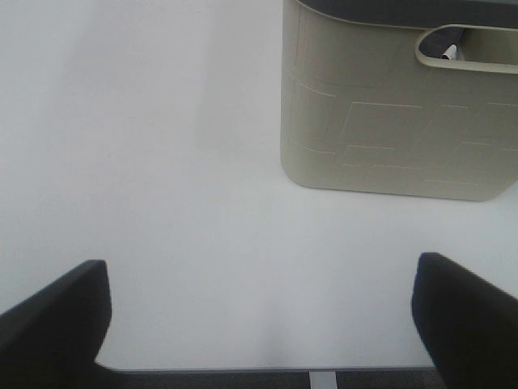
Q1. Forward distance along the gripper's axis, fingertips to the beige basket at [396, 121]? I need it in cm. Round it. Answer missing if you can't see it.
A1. 17 cm

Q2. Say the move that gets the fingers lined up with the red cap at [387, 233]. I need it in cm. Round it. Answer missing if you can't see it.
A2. missing

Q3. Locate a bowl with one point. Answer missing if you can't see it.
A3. missing

